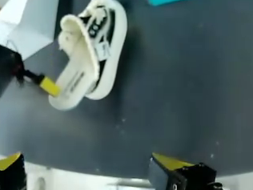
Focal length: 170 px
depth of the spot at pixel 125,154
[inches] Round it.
about 12 inches
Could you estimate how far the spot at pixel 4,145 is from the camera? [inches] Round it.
about 20 inches
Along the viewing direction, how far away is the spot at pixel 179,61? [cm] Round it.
about 31 centimetres
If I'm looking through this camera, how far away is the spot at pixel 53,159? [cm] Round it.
about 39 centimetres
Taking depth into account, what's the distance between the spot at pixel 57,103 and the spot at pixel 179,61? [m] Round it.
about 0.24 metres
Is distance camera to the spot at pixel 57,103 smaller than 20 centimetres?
no
